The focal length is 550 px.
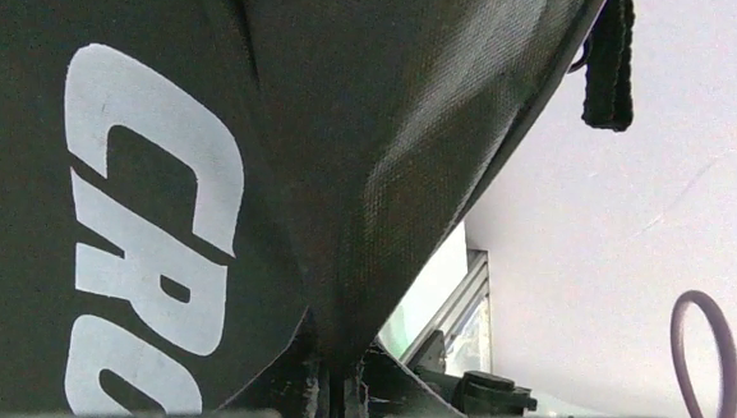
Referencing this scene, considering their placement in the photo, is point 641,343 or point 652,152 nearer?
point 652,152

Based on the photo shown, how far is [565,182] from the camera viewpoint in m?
0.80

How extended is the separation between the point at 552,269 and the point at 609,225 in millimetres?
112

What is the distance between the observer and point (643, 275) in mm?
797

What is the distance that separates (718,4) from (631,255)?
332mm

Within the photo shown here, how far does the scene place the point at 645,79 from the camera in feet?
2.33

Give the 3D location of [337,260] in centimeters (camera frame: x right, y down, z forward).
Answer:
(-0.6, 0.9, 9.8)

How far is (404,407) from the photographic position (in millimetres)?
77

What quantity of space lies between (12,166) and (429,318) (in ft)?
1.88

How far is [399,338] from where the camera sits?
627 millimetres

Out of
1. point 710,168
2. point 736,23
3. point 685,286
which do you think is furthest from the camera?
point 685,286

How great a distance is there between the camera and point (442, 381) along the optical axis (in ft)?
2.06

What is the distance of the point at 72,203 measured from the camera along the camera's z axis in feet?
0.66

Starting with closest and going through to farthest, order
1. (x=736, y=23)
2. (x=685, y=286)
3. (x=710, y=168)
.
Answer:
(x=736, y=23) → (x=710, y=168) → (x=685, y=286)

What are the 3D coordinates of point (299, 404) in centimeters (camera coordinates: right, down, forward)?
(-1.0, 2.8, 7.7)

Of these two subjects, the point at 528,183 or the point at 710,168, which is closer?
the point at 710,168

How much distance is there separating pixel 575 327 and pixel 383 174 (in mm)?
868

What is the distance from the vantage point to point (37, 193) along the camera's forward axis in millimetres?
201

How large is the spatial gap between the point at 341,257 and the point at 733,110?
0.74 m

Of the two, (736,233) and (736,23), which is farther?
(736,233)

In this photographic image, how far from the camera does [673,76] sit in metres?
0.69

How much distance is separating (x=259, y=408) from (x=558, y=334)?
899 mm

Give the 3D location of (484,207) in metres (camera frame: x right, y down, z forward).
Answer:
(0.182, -0.001, 0.876)
